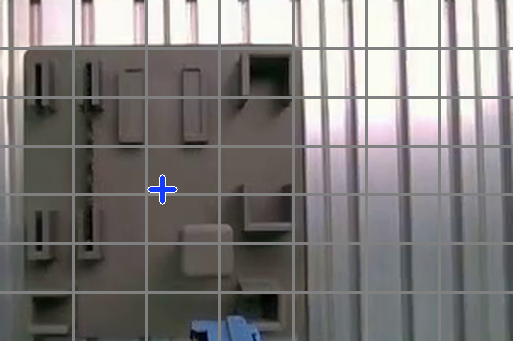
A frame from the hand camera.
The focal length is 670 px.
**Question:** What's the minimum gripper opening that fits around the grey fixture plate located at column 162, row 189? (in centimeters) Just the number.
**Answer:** 20.2

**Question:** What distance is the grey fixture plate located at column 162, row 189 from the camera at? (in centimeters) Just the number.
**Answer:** 49.7

